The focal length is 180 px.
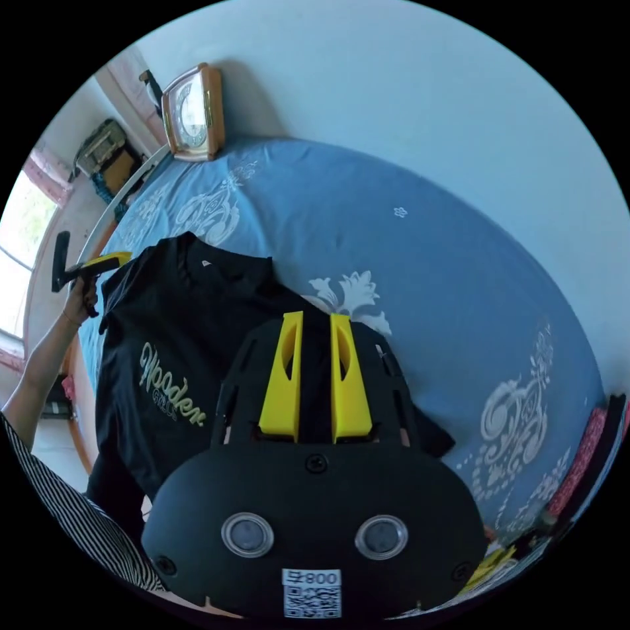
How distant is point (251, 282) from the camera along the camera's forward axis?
0.998 ft

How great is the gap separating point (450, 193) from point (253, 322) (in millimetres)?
501

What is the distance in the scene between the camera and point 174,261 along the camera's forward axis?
0.360 metres

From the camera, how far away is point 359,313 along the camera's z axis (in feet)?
0.926

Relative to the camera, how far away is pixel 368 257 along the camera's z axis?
0.299 meters

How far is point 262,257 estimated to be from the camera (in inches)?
13.19

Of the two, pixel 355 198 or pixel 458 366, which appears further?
pixel 355 198

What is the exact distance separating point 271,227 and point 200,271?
174 mm

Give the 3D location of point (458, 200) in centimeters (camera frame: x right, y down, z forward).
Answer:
(32.0, -26.0, 29.5)

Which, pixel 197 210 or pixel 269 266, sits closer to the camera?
pixel 269 266

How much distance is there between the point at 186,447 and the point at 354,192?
2.092 feet

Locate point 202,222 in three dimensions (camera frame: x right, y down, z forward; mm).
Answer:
(-293, -240, 397)

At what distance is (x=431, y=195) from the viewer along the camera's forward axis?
30.6 centimetres

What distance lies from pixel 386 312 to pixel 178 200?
0.709m

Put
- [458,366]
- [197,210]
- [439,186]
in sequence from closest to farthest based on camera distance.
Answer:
1. [458,366]
2. [439,186]
3. [197,210]

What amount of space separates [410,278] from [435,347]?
0.117 meters

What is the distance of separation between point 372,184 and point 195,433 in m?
0.630

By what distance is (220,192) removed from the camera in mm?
411

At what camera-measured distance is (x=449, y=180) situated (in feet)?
0.955

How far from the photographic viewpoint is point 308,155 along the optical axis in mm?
387

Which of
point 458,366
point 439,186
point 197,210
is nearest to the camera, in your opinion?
point 458,366

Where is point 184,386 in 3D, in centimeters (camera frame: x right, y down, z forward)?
(-25.9, 13.8, 29.9)
